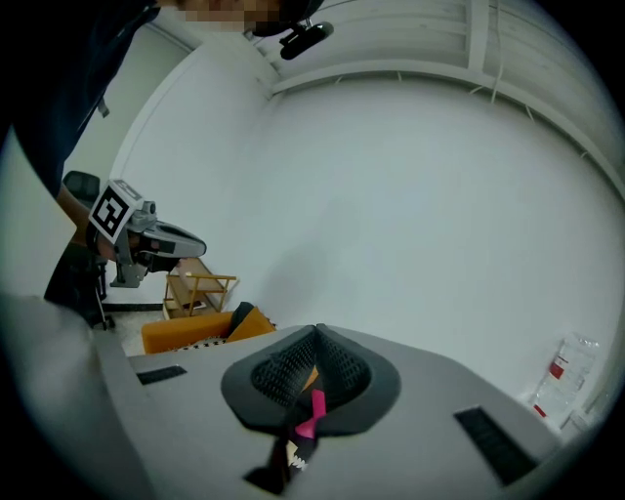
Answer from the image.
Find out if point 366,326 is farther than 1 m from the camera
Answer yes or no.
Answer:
no
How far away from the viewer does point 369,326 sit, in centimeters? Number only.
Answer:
61.1
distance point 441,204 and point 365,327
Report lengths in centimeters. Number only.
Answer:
70.0
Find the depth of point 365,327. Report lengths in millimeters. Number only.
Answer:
617
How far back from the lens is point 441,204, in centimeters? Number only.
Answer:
56.8
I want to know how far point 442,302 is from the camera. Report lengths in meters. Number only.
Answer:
0.512
